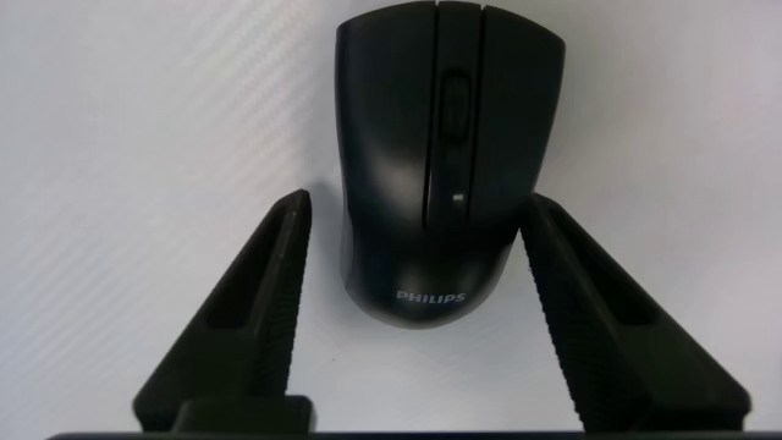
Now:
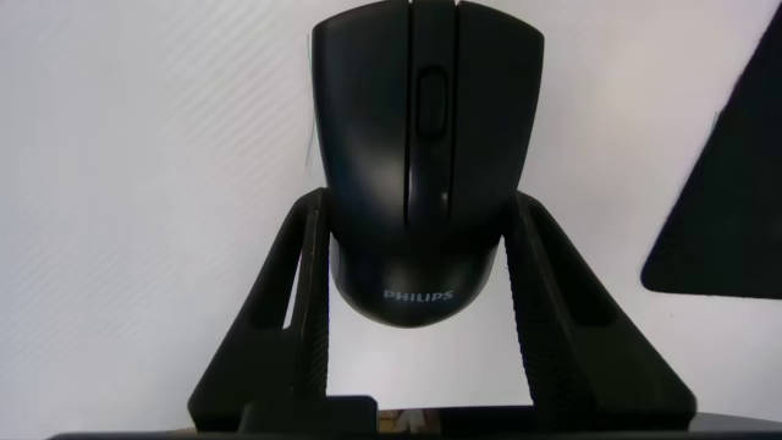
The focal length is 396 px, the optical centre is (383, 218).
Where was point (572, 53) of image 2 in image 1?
[734, 72]
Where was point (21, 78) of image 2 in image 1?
out of view
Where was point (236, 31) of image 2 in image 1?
[238, 62]
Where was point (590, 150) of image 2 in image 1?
[739, 205]
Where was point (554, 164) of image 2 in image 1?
[683, 224]
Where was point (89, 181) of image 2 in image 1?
[55, 265]
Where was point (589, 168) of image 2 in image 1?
[733, 227]
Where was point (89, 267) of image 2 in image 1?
[67, 363]
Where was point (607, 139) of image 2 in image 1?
[767, 190]
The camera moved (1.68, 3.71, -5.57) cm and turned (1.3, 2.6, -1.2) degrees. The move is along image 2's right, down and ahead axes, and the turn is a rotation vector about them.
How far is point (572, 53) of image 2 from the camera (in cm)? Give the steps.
In image 1: (734, 72)
Lens distortion: small
With the camera's turn undone = (734, 72) rotated by (-1.3, -2.6, 1.2) degrees = (703, 94)
Shift in x = 703 − 572 = 131 px
Pixels from centre = 703 − 383 = 320 px
Depth = (focal length × move right − pixels from centre × move ahead) / shift = (396 × 1.68 − 320 × (-5.57)) / 131 = (665.28 − (-1782.4)) / 131 = 2447.68 / 131 = 18.7 cm
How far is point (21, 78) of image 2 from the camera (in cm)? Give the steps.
In image 1: out of view, so can't triangulate
Depth ≈ 17.5 cm
